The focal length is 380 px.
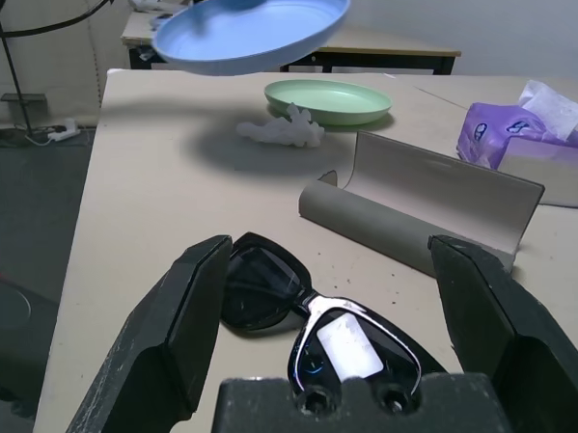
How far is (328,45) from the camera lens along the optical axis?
1.282 meters

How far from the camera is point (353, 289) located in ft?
0.758

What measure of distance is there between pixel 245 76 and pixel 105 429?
0.708 metres

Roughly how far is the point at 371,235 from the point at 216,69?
7.53 inches

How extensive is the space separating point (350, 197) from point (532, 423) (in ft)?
0.699

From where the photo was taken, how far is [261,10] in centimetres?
42.0

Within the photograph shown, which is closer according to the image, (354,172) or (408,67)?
(354,172)

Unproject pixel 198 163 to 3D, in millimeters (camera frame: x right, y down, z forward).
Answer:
(-85, -50, 361)

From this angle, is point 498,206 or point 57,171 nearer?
point 498,206

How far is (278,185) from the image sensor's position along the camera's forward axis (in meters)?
0.340

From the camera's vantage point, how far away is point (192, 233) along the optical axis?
0.261m

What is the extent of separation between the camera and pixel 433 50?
1.399 meters

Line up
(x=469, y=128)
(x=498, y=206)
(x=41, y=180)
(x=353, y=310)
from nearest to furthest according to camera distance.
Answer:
(x=353, y=310), (x=498, y=206), (x=469, y=128), (x=41, y=180)

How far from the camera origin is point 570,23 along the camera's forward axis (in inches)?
52.26

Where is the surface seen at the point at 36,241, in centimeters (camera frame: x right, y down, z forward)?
(-89.3, 8.9, 134.7)

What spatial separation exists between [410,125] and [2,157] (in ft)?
6.732

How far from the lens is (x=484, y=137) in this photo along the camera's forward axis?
37.3 cm

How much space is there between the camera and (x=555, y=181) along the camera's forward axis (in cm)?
34.6

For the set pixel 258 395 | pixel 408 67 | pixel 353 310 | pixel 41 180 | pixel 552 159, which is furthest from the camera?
pixel 41 180

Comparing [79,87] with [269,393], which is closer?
[269,393]

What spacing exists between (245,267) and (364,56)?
1.286 metres

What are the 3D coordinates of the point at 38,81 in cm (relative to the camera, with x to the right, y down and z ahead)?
(-132.5, -71.4, 201.1)

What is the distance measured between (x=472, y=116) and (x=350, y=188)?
183mm
